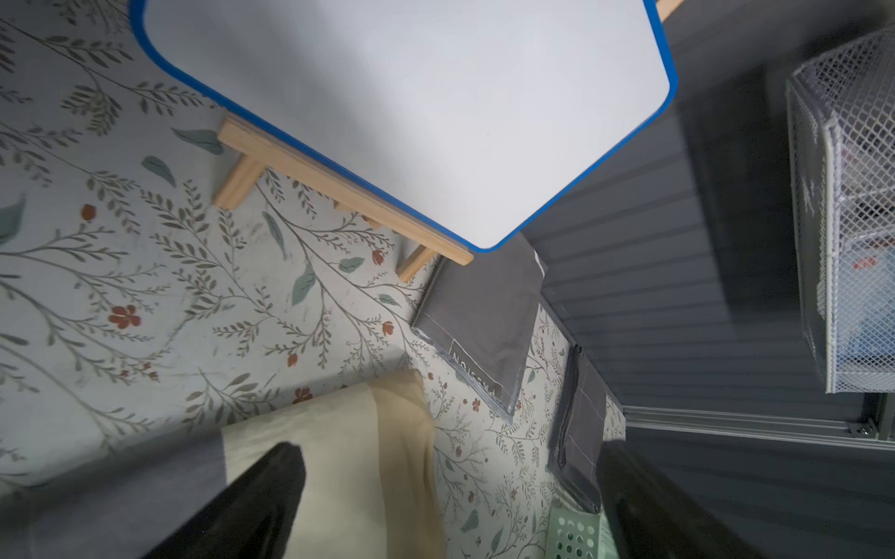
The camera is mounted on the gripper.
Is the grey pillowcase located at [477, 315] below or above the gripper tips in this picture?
above

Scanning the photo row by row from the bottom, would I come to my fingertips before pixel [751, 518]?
no

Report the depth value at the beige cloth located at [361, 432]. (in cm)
approx. 27.2 cm

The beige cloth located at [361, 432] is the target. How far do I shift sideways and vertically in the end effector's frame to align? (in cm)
7.4 cm to the left, 14.7 cm down

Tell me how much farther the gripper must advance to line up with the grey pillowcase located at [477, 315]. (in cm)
approx. 29.1 cm

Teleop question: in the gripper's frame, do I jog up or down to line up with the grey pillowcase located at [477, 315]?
down

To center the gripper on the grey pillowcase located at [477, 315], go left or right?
right

